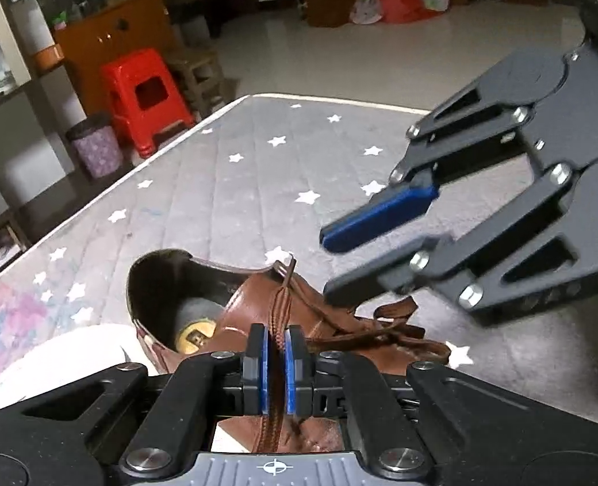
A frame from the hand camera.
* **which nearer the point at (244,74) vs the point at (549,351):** point at (549,351)
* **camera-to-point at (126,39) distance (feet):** 6.9
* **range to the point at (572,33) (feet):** 8.4
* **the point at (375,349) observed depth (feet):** 0.7
